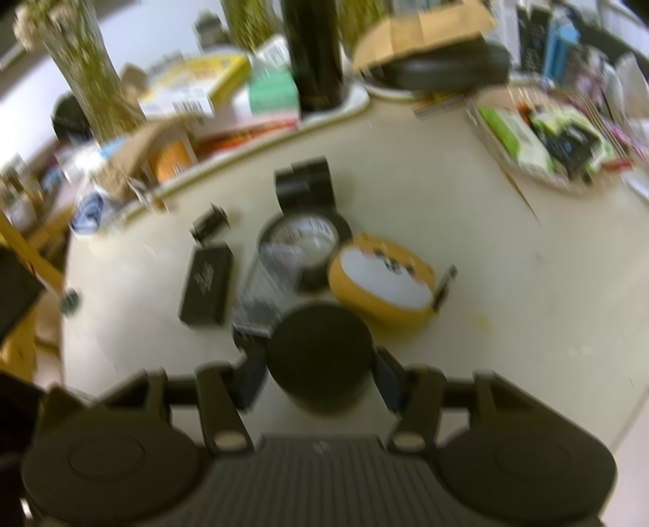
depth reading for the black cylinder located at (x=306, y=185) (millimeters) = 236
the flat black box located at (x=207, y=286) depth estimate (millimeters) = 221
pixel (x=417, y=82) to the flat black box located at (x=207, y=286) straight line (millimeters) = 351
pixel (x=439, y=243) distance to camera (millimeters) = 236
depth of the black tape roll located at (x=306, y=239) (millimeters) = 245
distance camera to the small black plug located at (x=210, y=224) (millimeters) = 255
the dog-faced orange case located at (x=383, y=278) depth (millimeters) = 173
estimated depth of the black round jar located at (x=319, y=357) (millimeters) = 129
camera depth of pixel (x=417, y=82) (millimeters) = 318
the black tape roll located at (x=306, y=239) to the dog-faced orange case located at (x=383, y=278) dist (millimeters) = 93
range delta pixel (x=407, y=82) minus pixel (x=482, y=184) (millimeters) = 57
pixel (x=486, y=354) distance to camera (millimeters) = 185
